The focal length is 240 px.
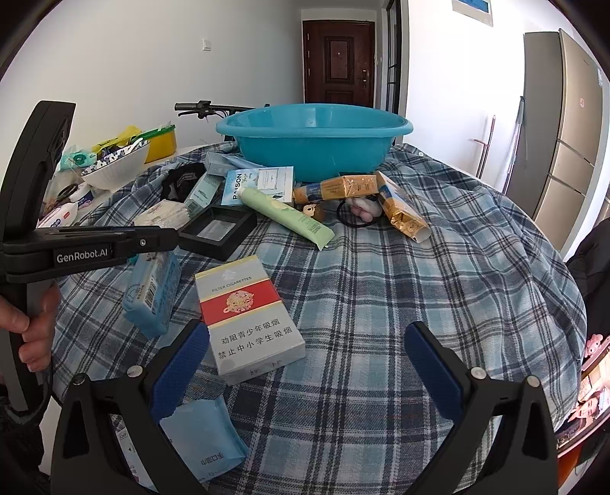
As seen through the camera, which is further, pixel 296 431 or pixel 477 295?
pixel 477 295

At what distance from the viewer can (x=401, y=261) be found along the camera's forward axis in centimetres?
20.1

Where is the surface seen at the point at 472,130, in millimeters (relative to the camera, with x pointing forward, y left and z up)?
(1112, -1146, 840)

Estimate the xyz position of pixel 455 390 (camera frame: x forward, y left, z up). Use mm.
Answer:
(56, -51, -45)

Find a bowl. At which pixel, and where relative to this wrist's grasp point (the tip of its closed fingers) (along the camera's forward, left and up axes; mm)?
[118, 168], offset (205, 368, 208)

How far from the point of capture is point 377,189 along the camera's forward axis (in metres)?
0.228

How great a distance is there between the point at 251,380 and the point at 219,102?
6.438ft

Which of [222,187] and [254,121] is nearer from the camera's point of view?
[222,187]

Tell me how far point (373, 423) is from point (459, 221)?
259mm

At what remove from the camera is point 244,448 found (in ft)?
0.278

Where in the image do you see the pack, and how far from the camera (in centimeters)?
(153, 289), 13.9 centimeters

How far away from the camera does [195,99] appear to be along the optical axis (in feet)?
3.932

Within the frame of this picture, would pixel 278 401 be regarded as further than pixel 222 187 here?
No

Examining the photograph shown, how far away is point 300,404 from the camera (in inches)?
4.53

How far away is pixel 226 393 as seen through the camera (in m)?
0.118

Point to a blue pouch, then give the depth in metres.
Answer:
(202, 438), 0.086 metres

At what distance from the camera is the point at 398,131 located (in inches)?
10.13

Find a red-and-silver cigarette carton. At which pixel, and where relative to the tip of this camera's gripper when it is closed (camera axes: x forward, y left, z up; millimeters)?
(248, 316), offset (8, 35, -2)

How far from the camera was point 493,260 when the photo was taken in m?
0.191

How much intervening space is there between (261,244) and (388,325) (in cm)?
13.5

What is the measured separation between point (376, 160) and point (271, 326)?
0.923ft
